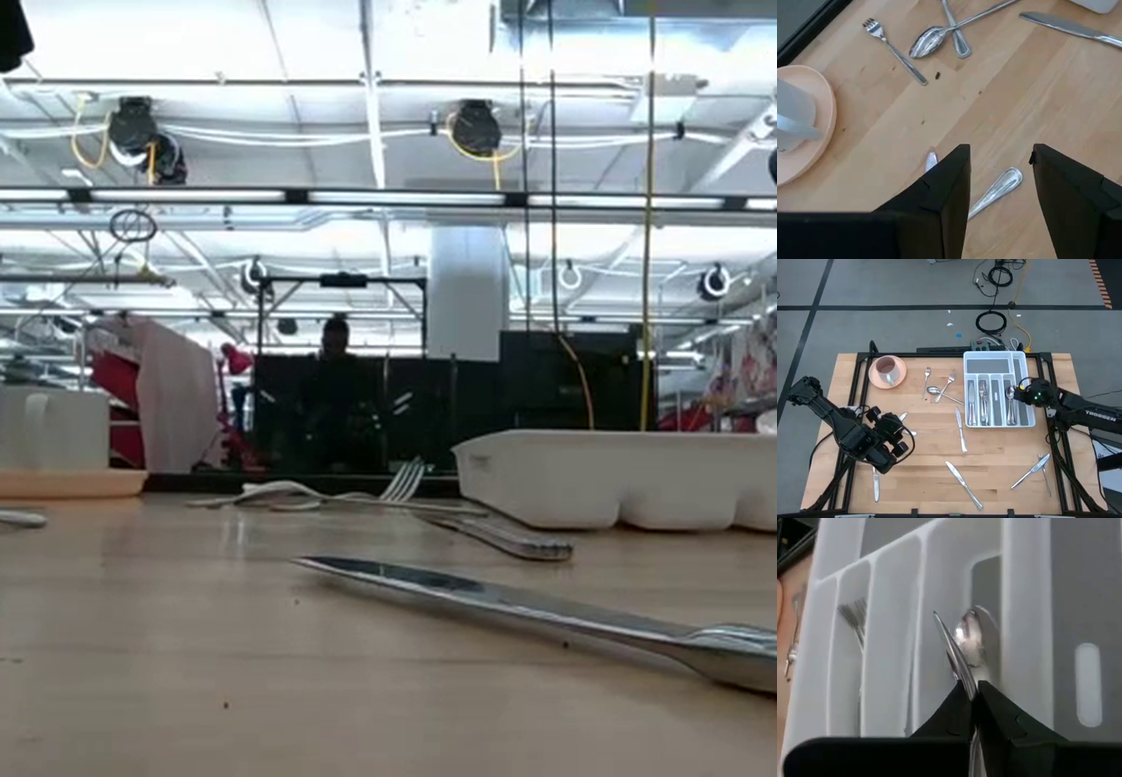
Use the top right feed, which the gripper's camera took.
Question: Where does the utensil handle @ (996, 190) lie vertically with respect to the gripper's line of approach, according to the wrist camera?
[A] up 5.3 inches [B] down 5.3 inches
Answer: [B] down 5.3 inches

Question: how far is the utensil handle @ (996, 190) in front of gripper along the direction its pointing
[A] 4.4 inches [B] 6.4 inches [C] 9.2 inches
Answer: [B] 6.4 inches

